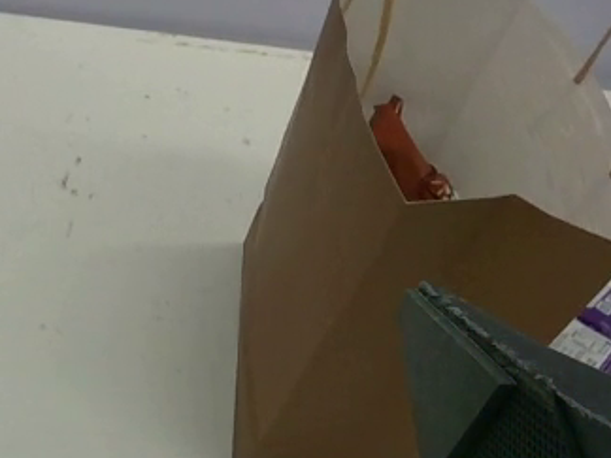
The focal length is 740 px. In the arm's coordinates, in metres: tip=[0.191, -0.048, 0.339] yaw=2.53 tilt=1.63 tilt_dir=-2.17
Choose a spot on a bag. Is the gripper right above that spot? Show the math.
Bag: at (506, 108)
Spot straight below the gripper: below the picture
Offset right in the picture ≈ 0.207 m
Offset up in the picture ≈ 0.267 m
Picture right, in the arm's axes = (cos(yaw), sin(yaw)) = (cos(2.53), sin(2.53)) = (-0.819, 0.574)
Picture up, in the arm's axes = (-sin(yaw), cos(yaw)) = (-0.574, -0.819)
Move = offset right × picture right + offset up × picture up = 0.207 × (-0.819, 0.574) + 0.267 × (-0.574, -0.819) = (-0.323, -0.100) m
Target = tip + move = (0.191, -0.048) + (-0.323, -0.100) = (-0.132, -0.148) m
Distance to move = √((-0.323)² + (-0.100)²) = 0.338 m
Lined up (within 0.02 m)? 0.338 ≥ 0.02, so no
